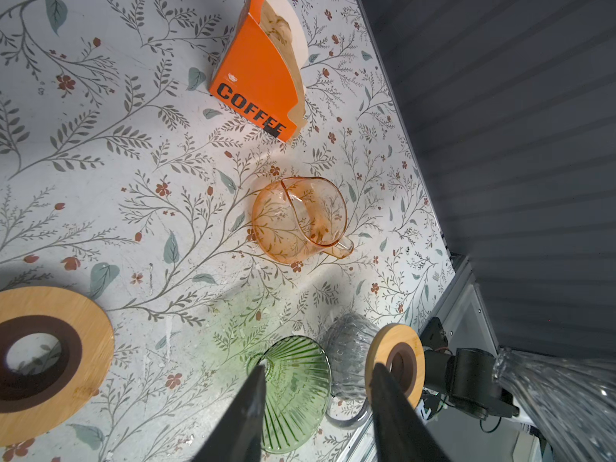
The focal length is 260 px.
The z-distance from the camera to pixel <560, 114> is 16.7 inches.
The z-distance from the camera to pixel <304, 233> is 14.8 inches.
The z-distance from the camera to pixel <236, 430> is 2.6 inches.
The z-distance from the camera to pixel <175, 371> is 10.5 inches.
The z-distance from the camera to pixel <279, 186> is 14.2 inches.
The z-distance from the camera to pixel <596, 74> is 15.0 inches.
